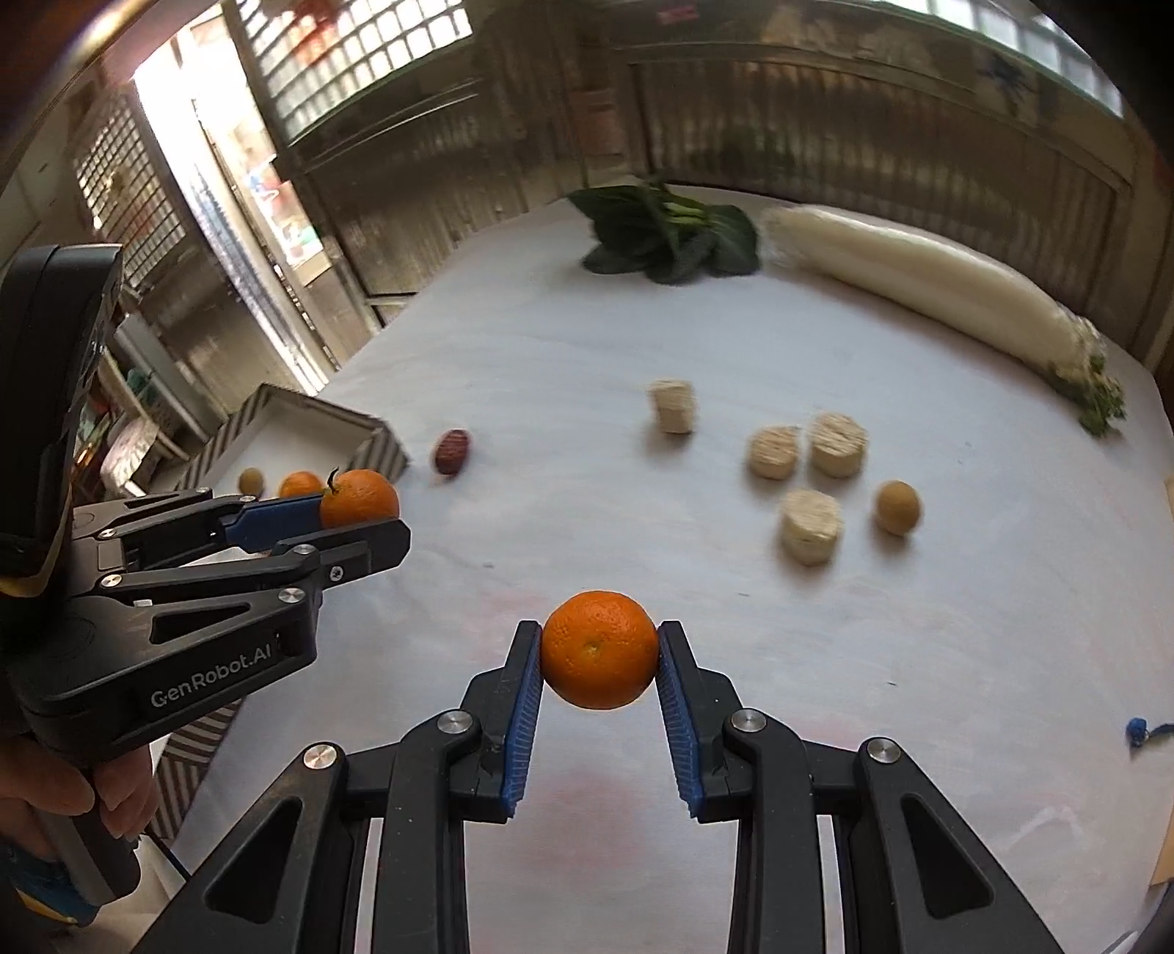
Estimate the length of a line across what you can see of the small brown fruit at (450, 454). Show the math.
Physical size ≈ 2.8 cm
Opposite edges: (443, 475), (459, 429)
Apparent size = sqrt((459 - 443)^2 + (475 - 429)^2) = 49 px
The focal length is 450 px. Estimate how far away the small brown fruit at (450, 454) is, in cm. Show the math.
Distance = focal length * physical size / apparent size = 450 * 2.8 / 49 = 25.7 cm
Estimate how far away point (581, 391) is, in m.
0.272
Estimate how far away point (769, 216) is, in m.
0.295
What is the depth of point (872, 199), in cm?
34.4
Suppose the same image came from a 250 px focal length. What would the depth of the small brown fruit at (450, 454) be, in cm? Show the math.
Distance = focal length * physical size / apparent size = 250 * 2.8 / 49 = 14.3 cm
